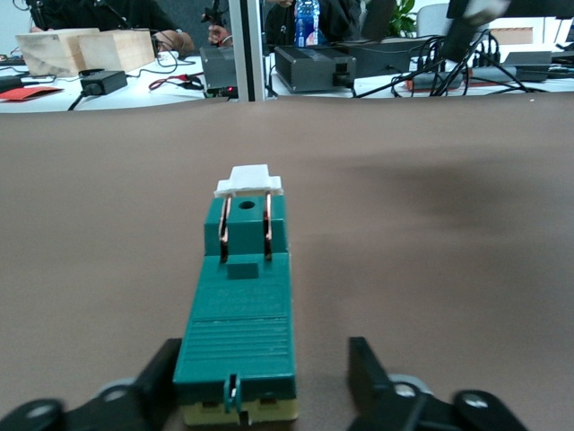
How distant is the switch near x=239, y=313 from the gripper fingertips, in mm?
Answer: 36 millimetres.
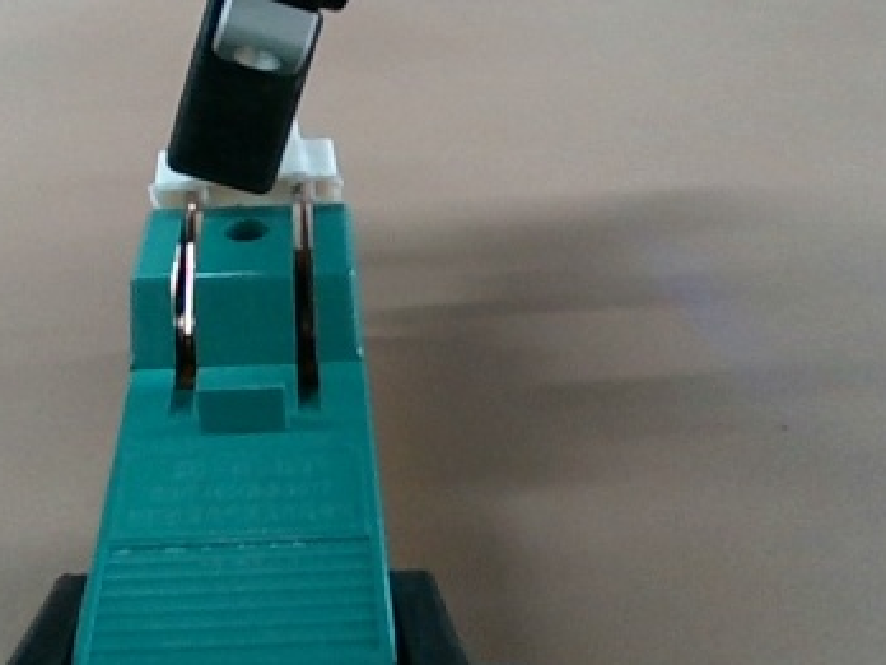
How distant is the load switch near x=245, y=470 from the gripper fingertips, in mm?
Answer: 32 millimetres.
